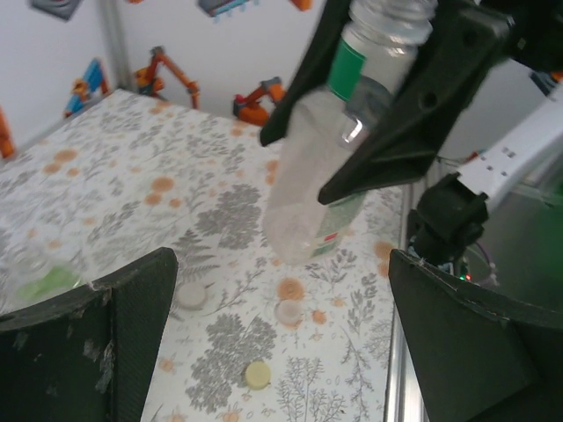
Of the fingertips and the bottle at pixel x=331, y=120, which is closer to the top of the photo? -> The bottle at pixel x=331, y=120.
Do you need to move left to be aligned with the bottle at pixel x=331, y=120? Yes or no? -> No.
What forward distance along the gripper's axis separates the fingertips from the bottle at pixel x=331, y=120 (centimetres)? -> 9.1 cm.
